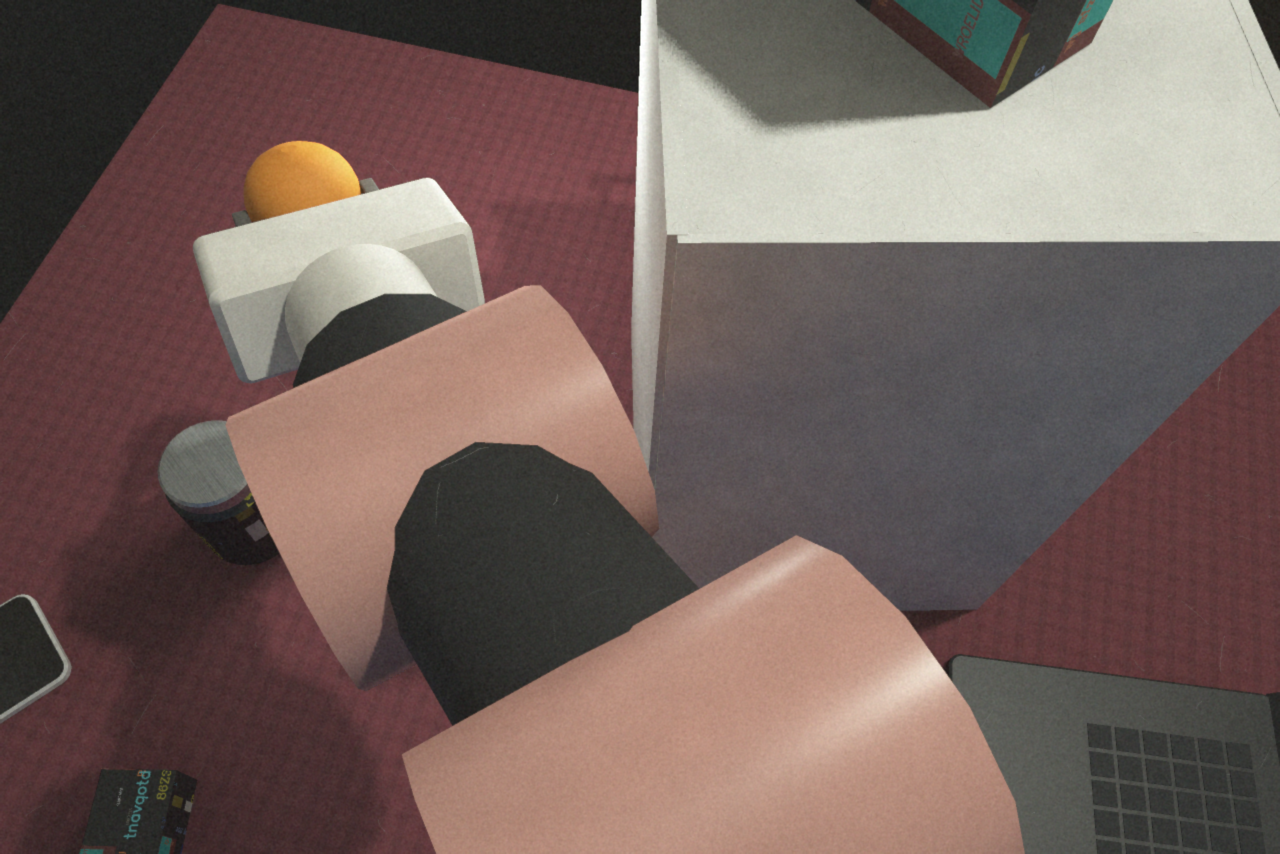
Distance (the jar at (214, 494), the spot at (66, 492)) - 0.197 m
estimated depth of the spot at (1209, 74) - 0.422 m
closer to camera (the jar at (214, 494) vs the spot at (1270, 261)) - The spot at (1270, 261)
